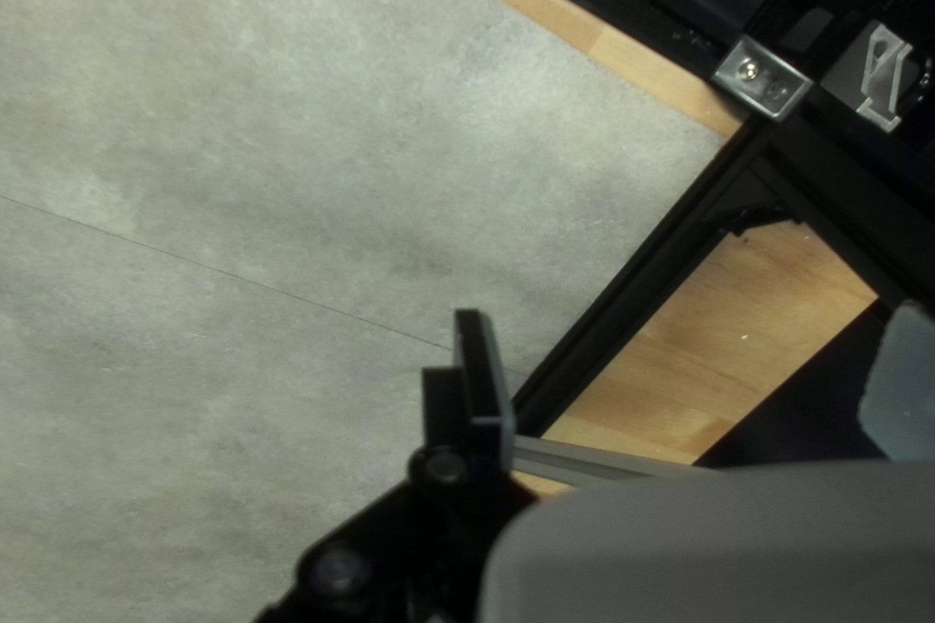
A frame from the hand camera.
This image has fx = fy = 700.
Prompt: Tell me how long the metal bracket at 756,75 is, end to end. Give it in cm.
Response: 3.5 centimetres

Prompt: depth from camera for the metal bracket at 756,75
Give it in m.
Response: 0.293 metres

